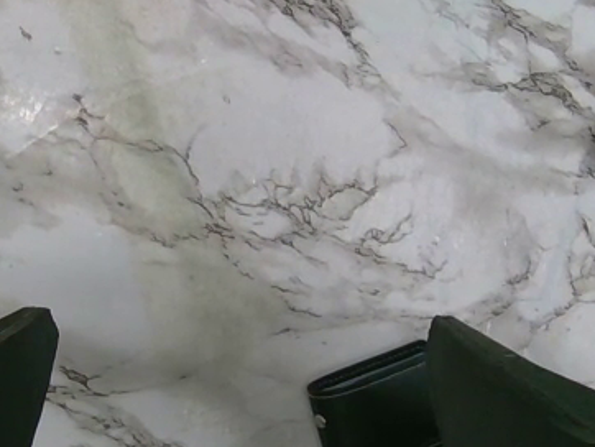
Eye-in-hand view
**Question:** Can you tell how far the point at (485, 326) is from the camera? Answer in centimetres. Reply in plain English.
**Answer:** Along the camera's viewing axis, the point at (485, 326) is 35.0 cm out.

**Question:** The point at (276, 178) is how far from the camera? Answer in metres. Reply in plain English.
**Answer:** The range from the camera to the point at (276, 178) is 0.308 m.

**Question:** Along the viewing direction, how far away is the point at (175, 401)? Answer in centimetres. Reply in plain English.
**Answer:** The depth of the point at (175, 401) is 29.6 cm.

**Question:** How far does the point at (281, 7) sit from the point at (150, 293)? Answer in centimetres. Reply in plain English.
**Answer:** The actual distance between the point at (150, 293) and the point at (281, 7) is close to 14.6 cm.

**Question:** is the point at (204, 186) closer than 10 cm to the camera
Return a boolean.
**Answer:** false

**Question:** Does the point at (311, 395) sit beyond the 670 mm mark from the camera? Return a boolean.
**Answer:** false

